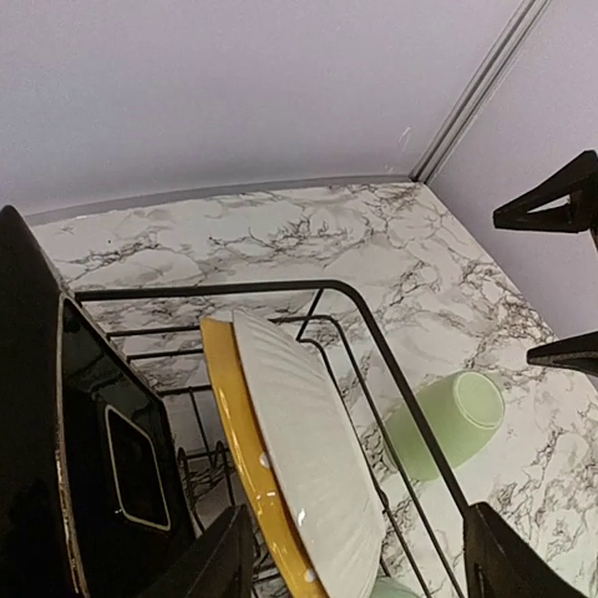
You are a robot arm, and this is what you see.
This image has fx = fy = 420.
Of two statements, 'the cup at (461, 404) is left of the centre' and 'the cup at (461, 404) is right of the centre', which is false, the second or the first?
A. the first B. the second
Answer: A
Want the cup at (461, 404) closer to the image centre? Push it from which side, left or right?
A. left B. right
Answer: B
